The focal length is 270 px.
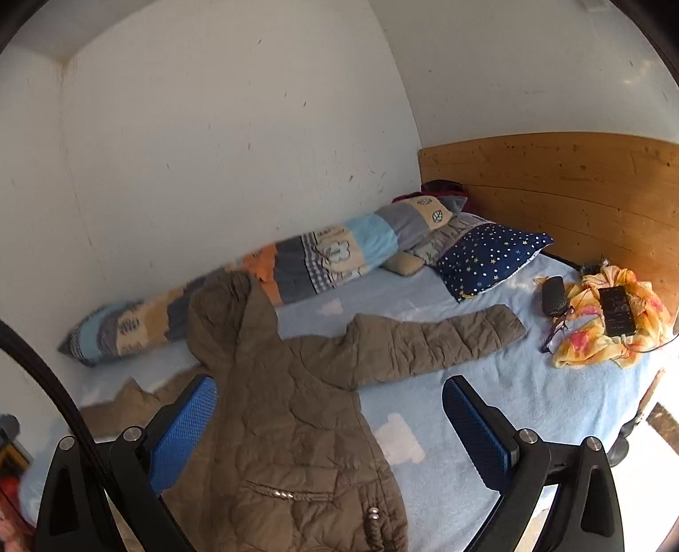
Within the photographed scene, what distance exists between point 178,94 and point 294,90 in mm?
613

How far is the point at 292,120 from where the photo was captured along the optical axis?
118.9 centimetres

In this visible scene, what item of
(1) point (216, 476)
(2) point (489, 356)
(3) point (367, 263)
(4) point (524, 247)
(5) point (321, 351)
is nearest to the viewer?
(1) point (216, 476)

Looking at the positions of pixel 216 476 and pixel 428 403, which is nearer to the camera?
pixel 216 476

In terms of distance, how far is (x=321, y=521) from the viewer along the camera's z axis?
233 mm

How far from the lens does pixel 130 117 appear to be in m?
0.951

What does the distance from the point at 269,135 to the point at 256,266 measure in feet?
2.292

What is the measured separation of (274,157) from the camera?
123.0cm

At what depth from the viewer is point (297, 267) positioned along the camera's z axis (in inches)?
37.20

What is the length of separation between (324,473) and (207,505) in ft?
0.636

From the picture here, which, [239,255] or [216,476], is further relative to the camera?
[239,255]

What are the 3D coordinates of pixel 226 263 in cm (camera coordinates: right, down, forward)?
(-58.1, -7.3, 132.8)

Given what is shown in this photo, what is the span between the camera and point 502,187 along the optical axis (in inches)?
33.17

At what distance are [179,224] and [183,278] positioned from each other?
28.9 cm

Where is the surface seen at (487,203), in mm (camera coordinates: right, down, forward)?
(589, -296, 951)

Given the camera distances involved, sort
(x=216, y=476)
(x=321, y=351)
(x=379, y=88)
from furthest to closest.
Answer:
(x=379, y=88)
(x=321, y=351)
(x=216, y=476)

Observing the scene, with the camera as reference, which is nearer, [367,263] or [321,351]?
[321,351]

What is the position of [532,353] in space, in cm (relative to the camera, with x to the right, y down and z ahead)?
(37.7, 14.0, 41.7)

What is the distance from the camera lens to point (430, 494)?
0.858 feet

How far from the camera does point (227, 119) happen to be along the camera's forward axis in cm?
111.1

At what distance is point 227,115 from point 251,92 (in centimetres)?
16.9

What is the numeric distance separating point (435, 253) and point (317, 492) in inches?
32.65

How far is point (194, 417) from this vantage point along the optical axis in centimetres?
7.8
